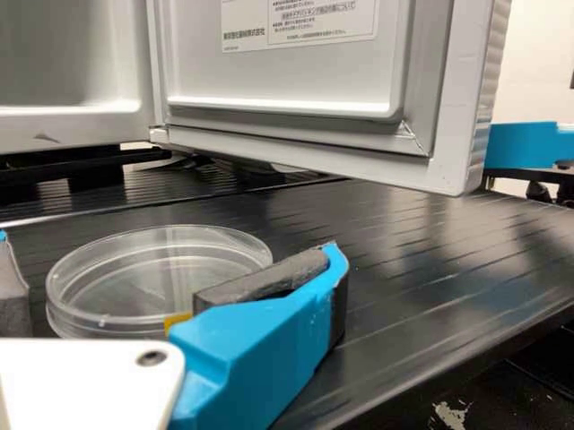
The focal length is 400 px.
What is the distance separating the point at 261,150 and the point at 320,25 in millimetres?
104

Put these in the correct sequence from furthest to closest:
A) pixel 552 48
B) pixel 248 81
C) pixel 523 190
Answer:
pixel 552 48 → pixel 523 190 → pixel 248 81

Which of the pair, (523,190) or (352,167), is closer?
(352,167)

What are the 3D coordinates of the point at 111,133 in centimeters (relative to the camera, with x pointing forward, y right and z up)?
(41.1, -17.4, 7.9)

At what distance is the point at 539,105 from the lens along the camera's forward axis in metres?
0.988

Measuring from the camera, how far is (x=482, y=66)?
7.60 inches

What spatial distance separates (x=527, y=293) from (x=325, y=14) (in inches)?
7.66

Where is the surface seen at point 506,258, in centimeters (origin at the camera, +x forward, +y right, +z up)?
(23.6, 12.9, -2.7)

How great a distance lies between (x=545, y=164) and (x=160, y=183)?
341 millimetres

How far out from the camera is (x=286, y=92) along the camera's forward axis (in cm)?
29.1

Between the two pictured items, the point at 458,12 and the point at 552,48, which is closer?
the point at 458,12

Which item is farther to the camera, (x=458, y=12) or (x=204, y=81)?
(x=204, y=81)

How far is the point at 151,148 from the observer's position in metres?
0.470

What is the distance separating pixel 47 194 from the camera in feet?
1.219

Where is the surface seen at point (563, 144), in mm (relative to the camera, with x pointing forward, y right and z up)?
(258, 179, 43)

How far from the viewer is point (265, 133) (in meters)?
0.313

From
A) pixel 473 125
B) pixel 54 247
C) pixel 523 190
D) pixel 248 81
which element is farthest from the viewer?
pixel 523 190

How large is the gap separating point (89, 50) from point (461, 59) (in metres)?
0.412

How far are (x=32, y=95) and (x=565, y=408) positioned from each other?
0.678 meters

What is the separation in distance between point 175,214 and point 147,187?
106 millimetres

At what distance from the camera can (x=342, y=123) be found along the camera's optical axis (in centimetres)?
25.7

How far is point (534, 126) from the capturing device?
264mm

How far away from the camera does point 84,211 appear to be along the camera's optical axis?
12.65 inches
